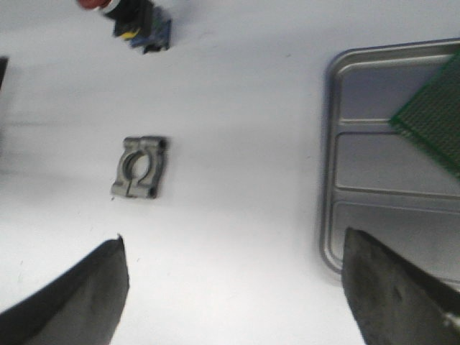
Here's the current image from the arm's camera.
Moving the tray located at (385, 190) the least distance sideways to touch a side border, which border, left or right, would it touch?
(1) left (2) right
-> 2
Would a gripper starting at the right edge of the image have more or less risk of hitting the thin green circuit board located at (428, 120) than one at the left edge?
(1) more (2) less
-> 1
